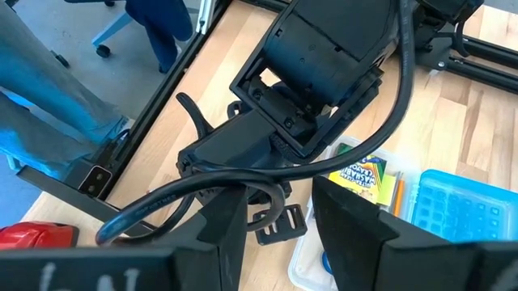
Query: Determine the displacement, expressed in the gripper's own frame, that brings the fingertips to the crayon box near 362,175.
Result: 136 mm right / 114 mm down / 232 mm forward
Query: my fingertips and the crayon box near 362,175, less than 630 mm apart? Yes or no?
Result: yes
